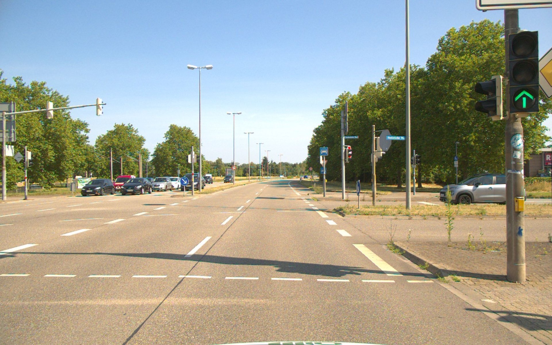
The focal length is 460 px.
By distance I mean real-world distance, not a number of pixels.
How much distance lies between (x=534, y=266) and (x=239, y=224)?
8.94 m

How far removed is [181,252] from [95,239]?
3184mm

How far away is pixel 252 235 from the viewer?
12.2 m

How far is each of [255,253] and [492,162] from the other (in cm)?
4704

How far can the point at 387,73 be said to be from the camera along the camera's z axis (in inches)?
2469

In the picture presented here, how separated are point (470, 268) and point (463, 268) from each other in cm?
12

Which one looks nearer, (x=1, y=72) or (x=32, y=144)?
(x=1, y=72)

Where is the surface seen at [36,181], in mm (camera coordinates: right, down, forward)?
(-33399, 1586, 63448)

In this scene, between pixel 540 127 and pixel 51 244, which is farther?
pixel 540 127

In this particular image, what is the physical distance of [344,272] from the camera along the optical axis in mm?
7601

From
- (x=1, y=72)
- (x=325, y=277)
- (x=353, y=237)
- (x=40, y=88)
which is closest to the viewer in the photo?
(x=325, y=277)

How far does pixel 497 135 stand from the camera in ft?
145

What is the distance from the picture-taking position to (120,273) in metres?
7.44

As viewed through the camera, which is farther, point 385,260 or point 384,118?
point 384,118

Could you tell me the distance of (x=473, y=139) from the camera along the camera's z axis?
4271cm

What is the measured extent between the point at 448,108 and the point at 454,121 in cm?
364

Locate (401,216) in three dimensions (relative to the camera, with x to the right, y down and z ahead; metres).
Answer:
(4.49, 1.66, 17.25)

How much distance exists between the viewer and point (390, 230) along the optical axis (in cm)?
1338

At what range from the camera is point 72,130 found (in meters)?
63.2

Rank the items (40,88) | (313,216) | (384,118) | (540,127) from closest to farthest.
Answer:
(313,216) < (540,127) < (384,118) < (40,88)

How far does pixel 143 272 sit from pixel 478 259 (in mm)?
5844

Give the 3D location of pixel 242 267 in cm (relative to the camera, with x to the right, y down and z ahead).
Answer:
(-66, 161, 804)

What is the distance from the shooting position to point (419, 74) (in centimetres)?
4983
